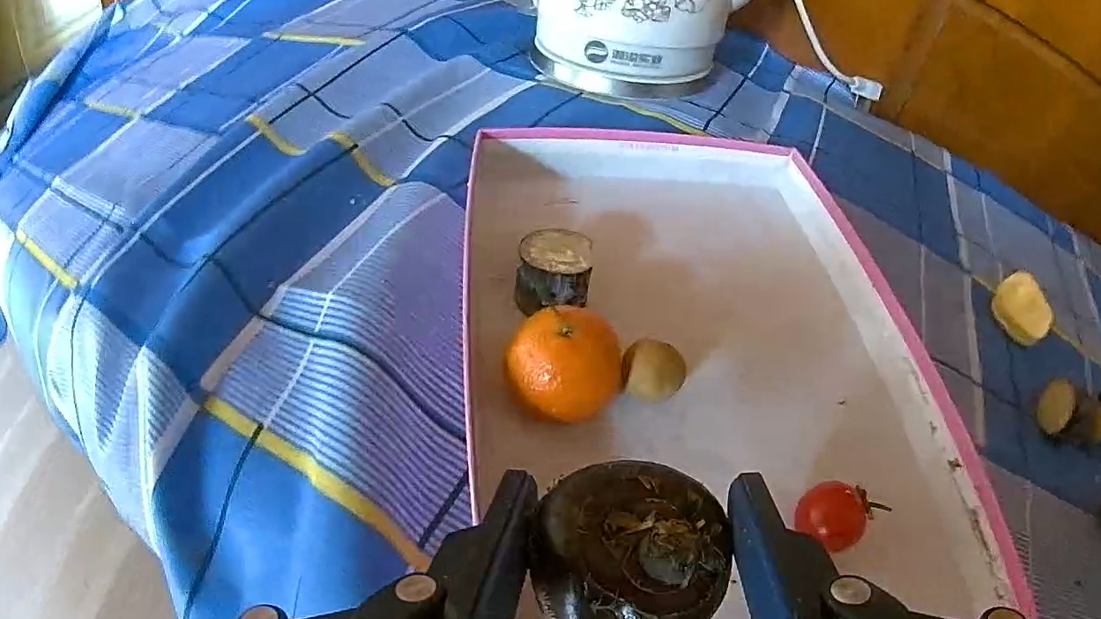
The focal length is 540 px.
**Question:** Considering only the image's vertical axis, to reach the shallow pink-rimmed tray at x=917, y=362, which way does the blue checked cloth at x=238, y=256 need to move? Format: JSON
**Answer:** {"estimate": "down"}

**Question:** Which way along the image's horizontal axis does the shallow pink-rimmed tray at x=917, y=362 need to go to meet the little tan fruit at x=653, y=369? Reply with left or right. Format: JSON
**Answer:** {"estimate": "left"}

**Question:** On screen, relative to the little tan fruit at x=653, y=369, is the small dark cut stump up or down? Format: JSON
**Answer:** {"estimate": "up"}

